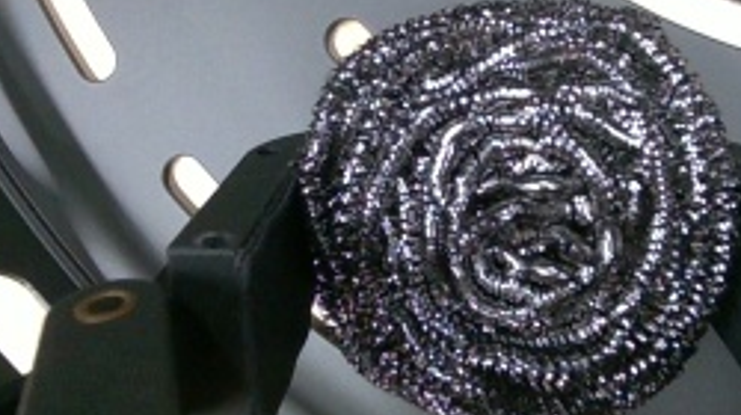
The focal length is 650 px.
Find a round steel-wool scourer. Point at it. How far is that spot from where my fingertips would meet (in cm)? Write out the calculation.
Where the fingertips would meet: pixel (491, 167), depth ≈ 11.2 cm
Round steel-wool scourer: pixel (517, 173), depth ≈ 6.6 cm
Forward = object depth − fingertip depth = 6.6 − 11.2 = -4.6 cm
Right of the fingertips ≈ -0.1 cm
Down from the fingertips ≈ -0.2 cm
Straight-line distance = √(forward² + right² + down²) = √((-4.6)² + (-0.1)² + (-0.2)²) = 4.6 cm
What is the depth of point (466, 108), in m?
0.07
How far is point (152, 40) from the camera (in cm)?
12.3
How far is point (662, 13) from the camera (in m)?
0.11
